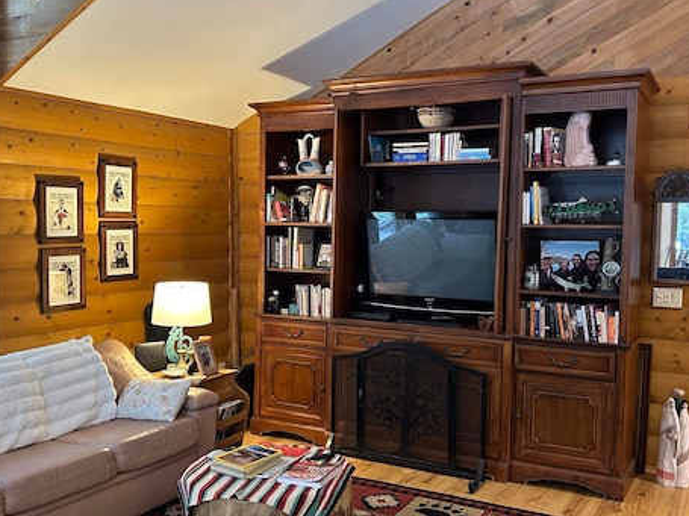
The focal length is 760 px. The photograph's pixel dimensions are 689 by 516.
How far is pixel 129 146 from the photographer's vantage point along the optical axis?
5104 mm

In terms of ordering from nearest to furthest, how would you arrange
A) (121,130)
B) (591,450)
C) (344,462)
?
(344,462) → (591,450) → (121,130)

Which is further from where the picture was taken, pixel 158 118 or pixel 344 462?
pixel 158 118

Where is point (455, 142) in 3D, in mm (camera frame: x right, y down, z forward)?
(673, -699, 4611)

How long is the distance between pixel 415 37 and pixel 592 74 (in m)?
1.63

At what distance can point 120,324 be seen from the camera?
5.05m

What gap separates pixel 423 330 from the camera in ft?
15.1

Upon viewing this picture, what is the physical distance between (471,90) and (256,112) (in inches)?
76.0

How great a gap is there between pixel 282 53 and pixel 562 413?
2976mm

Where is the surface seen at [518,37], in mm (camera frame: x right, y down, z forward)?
(1146, -1454, 5001)

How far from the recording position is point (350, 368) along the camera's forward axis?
4841mm

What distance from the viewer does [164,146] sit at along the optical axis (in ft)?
17.7

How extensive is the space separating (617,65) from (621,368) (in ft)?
6.26

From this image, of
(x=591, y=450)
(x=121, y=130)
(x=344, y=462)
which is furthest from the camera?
(x=121, y=130)

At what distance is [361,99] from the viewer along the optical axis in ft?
15.7

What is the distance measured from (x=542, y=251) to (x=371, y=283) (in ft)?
3.74

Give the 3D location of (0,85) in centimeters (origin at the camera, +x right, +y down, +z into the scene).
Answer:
(-188, -94, 416)

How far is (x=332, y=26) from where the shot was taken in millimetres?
5034

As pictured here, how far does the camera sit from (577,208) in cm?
430

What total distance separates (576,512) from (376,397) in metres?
1.36

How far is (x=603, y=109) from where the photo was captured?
165 inches

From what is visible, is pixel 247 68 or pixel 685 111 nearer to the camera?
pixel 685 111

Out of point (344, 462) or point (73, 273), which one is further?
point (73, 273)
